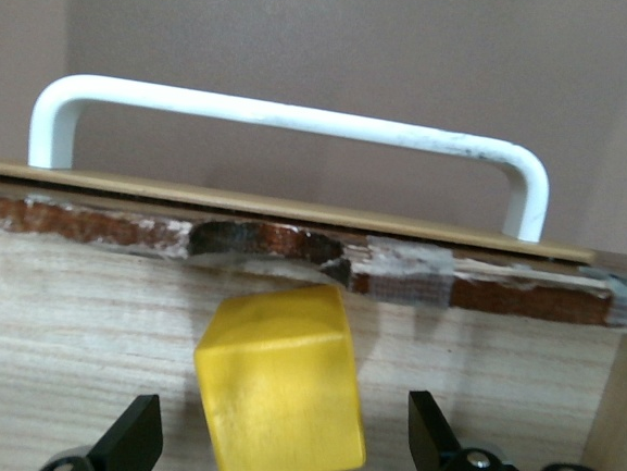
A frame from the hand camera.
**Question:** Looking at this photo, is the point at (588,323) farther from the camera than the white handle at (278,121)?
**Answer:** no

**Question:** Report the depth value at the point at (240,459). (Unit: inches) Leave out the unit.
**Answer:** 5.2

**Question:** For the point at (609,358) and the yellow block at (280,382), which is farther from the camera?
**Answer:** point at (609,358)

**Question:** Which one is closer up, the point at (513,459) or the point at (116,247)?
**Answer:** point at (116,247)

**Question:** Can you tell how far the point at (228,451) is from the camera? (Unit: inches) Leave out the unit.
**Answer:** 5.2

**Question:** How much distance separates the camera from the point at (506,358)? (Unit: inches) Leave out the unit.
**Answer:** 7.0

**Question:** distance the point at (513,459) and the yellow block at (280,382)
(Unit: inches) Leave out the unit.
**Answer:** 5.2

